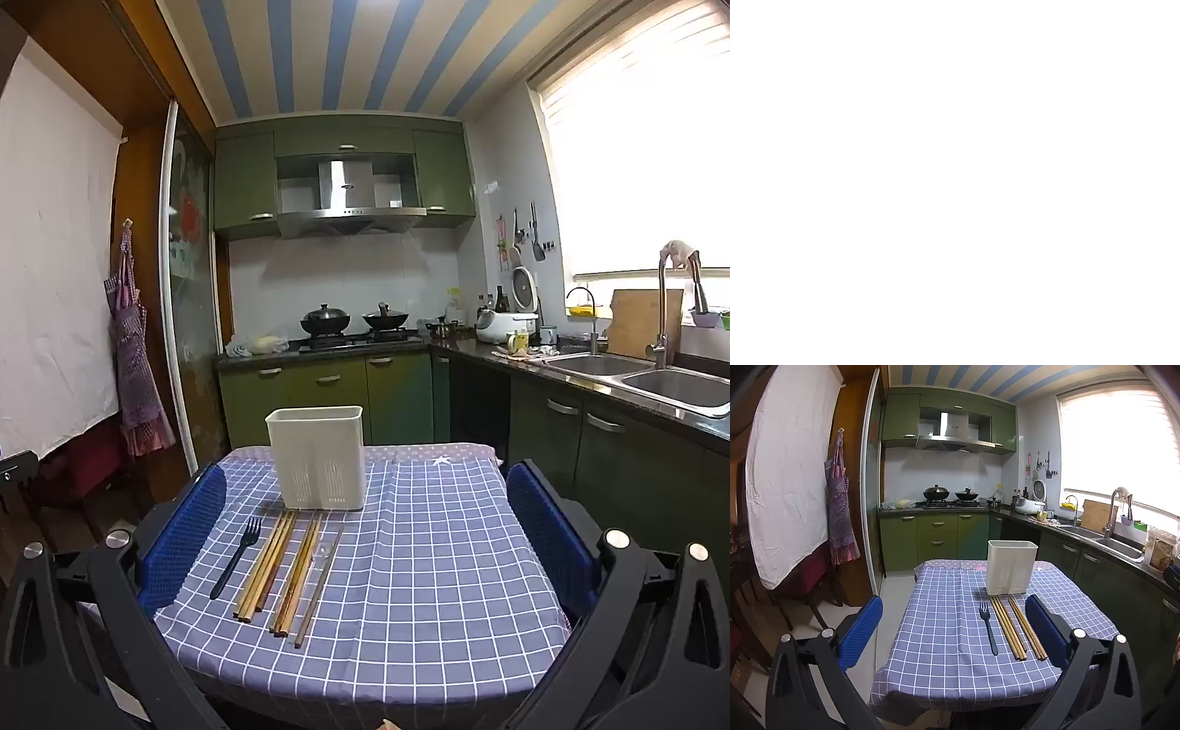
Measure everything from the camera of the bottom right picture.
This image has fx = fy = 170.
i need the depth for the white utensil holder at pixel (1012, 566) 47.4 cm
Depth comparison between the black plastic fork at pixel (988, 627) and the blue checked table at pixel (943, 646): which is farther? the black plastic fork
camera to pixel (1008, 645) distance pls 31.9 cm
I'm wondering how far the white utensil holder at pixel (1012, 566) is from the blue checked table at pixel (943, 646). 28.7 cm
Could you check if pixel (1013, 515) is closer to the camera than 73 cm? no
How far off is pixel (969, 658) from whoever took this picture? 29.0 cm
